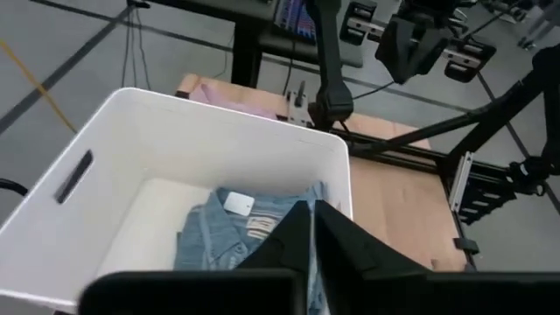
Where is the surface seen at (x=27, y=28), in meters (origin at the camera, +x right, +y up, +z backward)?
(-1.963, 1.019, -2.167)

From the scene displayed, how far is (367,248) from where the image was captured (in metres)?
0.07

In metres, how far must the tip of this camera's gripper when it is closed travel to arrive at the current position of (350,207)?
0.29

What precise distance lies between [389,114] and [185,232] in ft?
7.63

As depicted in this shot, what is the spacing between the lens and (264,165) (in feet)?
1.74

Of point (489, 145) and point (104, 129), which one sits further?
point (489, 145)

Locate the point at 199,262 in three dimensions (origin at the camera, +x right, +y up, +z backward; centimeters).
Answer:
(-12.7, -15.6, -43.2)

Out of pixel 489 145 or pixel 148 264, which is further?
pixel 489 145

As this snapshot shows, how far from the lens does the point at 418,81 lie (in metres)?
2.93

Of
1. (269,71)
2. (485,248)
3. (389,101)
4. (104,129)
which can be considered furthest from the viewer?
(389,101)

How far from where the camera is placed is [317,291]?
391 mm

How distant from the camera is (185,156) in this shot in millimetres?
529

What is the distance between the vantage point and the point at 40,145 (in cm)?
156.2

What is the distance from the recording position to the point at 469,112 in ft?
2.09

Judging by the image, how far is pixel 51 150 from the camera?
1560 millimetres

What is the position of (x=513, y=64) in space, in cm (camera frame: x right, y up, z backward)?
(307.9, 128.5, -374.0)

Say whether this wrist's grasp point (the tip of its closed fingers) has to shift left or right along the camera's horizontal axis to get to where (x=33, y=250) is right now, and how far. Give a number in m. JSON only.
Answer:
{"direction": "left", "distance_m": 0.288}

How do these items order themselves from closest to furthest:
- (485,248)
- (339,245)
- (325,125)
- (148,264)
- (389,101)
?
(339,245), (148,264), (325,125), (485,248), (389,101)

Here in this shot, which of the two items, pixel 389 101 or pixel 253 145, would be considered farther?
pixel 389 101

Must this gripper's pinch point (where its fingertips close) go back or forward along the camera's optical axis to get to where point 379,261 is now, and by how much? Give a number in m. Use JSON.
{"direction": "back", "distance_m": 0.048}

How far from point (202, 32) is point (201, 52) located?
316 mm

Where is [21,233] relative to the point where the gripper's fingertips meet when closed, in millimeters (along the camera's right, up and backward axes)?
(-284, -57, -186)

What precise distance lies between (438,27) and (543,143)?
3292 millimetres

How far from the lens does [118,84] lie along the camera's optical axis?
1.99 metres

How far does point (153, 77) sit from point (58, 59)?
67.4 centimetres

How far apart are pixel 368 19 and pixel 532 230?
233.0cm

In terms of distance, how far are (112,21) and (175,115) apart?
2645 mm
